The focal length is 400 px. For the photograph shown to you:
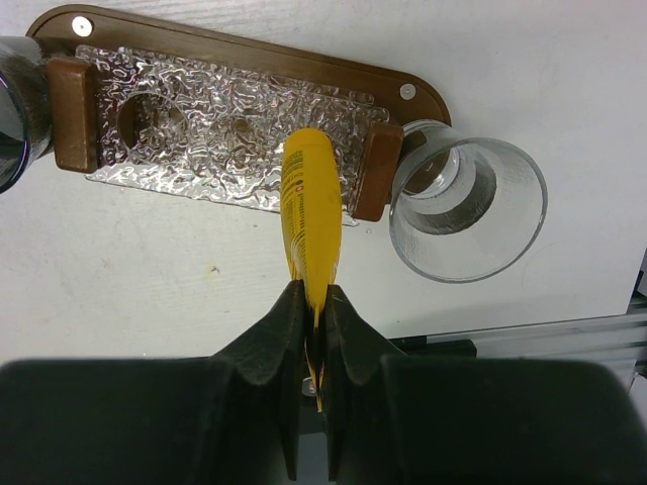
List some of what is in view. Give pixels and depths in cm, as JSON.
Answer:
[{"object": "tray", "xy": [253, 53], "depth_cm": 27.1}, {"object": "cup", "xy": [526, 217], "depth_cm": 21.8}, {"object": "yellow tube", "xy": [309, 203], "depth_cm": 17.6}]

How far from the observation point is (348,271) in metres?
0.383

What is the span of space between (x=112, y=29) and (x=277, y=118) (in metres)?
0.136

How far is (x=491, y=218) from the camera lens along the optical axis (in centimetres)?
24.7

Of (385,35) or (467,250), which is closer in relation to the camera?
(467,250)

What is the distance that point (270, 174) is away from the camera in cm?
23.9

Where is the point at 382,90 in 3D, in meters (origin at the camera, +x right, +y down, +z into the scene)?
(0.044, -0.107, 0.283)

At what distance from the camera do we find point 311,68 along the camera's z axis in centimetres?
27.6

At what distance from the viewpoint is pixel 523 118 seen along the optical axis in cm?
32.1

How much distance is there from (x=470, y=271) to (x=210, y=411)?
0.722 ft

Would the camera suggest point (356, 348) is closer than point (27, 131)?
Yes

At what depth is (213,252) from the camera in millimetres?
369

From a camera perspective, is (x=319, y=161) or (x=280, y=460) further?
(x=319, y=161)

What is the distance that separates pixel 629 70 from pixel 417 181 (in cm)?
18.6

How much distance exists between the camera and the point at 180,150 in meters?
0.232

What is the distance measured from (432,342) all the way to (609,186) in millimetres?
224

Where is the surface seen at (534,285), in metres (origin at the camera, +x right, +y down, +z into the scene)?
(0.215, 0.045, 0.399)

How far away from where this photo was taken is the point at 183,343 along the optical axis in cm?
41.8
